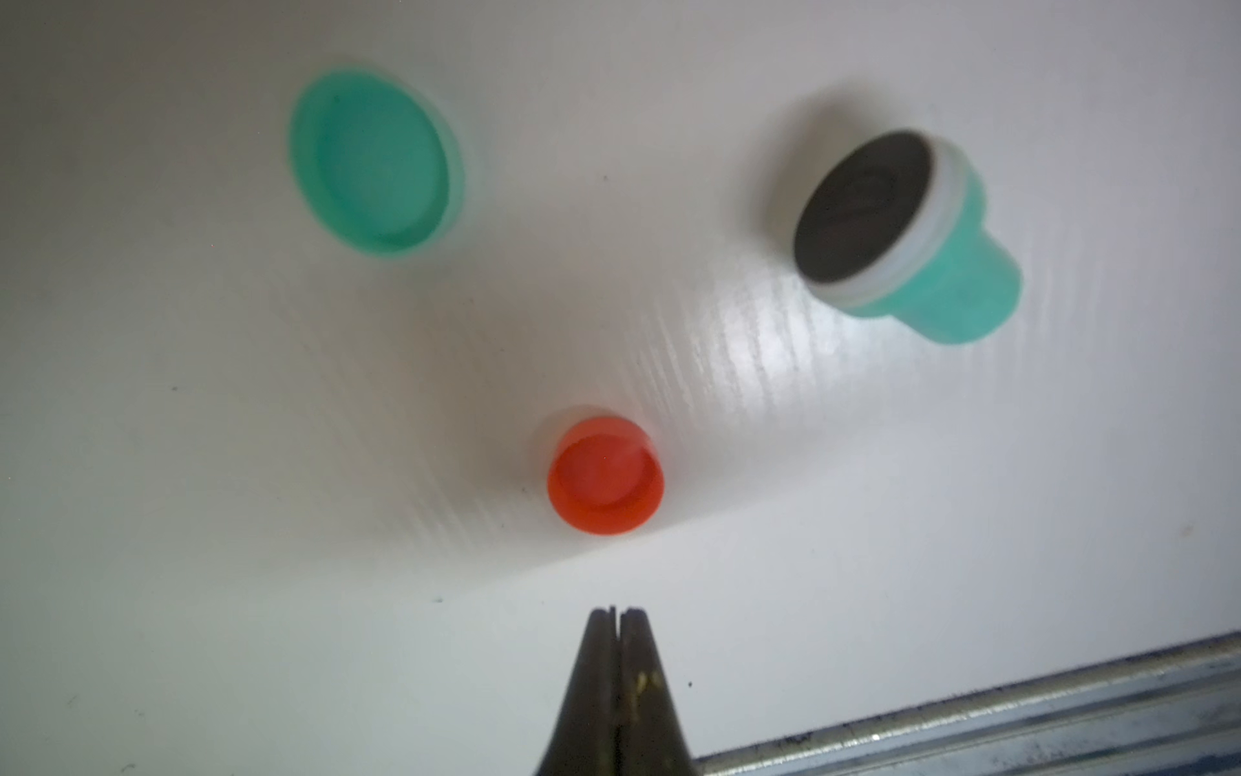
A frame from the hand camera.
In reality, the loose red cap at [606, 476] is 3cm wide.
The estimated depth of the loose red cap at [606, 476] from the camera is 10cm.
